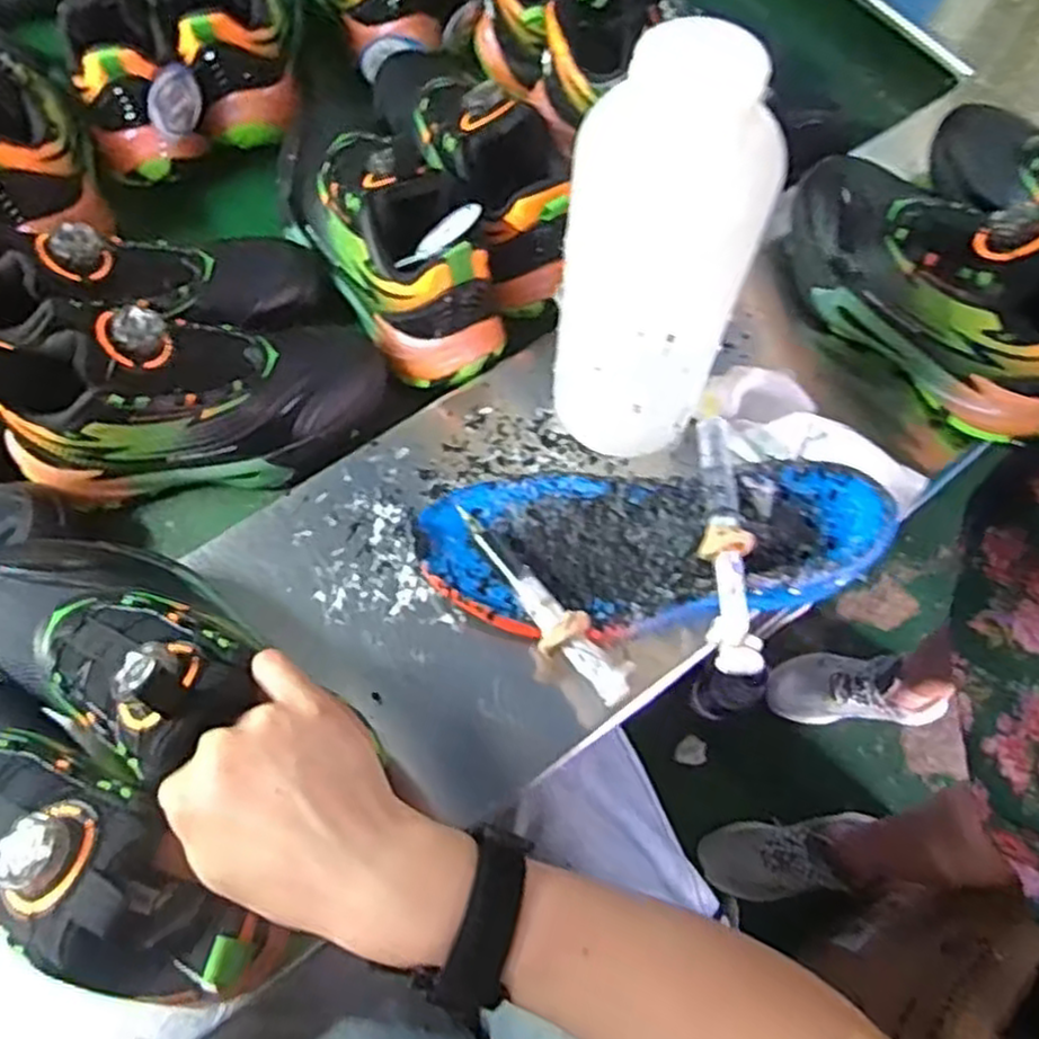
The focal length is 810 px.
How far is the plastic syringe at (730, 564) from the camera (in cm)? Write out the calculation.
Edge pixels: (719, 418), (741, 676)
Real size across the line of sight ~ 14.6 cm
Size in pixels = sqrt((741 - 719)**2 + (676 - 418)**2) = 259 px
Depth = focal length * real size / size in pixels = 810 * 14.6 / 259 = 45.7 cm
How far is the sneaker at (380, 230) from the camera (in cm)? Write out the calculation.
Edge pixels: (318, 107), (490, 366)
Real size across the line of sight ~ 21.6 cm
Size in pixels = sqrt((490 - 318)**2 + (366 - 107)**2) = 311 px
Depth = focal length * real size / size in pixels = 810 * 21.6 / 311 = 56.3 cm
